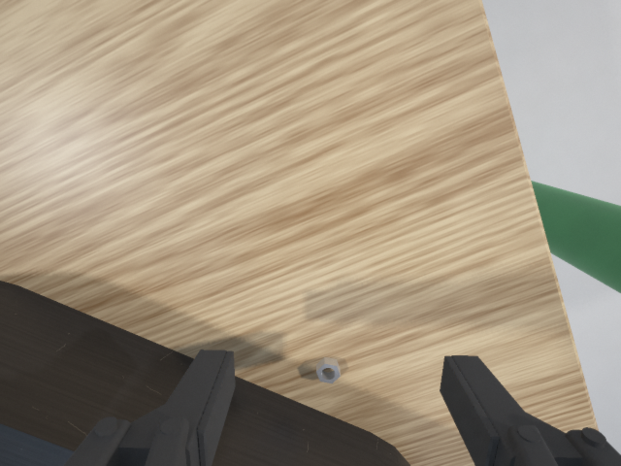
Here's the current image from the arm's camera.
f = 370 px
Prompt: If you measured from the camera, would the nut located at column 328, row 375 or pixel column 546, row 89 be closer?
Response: the nut located at column 328, row 375

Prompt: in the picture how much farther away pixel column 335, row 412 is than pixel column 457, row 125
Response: approximately 4.0 centimetres

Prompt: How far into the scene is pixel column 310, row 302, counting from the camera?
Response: approximately 15.9 centimetres

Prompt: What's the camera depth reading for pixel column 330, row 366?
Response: approximately 16.2 centimetres

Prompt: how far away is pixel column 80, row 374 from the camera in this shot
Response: approximately 13.6 centimetres

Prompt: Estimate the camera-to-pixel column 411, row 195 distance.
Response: approximately 14.4 centimetres

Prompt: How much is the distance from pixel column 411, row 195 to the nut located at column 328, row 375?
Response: approximately 8.9 centimetres

